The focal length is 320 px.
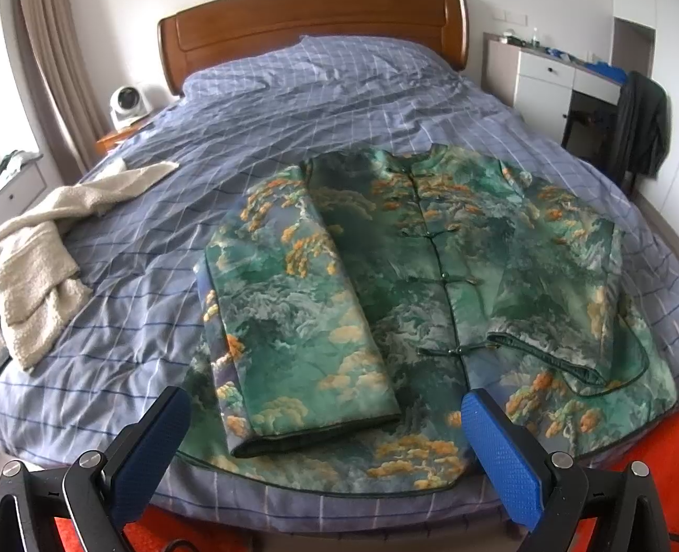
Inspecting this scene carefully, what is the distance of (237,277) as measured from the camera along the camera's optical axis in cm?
35.0

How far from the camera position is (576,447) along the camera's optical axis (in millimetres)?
204

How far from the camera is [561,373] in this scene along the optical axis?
0.856ft

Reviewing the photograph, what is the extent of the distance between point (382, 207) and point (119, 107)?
2.040 meters

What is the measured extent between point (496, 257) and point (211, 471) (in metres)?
0.405

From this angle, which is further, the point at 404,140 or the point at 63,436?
the point at 404,140

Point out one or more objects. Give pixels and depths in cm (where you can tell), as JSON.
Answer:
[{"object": "cream fleece garment", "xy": [33, 260]}, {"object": "green jacket", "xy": [432, 287], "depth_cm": 35.3}]

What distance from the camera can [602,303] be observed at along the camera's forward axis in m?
0.281

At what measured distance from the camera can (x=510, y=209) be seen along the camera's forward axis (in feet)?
1.524

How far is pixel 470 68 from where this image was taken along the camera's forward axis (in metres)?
1.691

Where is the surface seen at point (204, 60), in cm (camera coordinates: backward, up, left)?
(-148.8, 129.4, 76.8)

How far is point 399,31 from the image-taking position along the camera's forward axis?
4.748 ft

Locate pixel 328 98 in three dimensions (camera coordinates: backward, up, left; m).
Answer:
(-1.074, 0.657, 0.035)

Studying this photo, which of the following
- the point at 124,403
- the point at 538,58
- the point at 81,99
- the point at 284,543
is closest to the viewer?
the point at 124,403

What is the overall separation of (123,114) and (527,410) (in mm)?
2350

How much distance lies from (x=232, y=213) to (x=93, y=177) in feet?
2.626

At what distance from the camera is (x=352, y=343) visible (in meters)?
0.287

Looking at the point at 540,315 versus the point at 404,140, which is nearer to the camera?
the point at 540,315
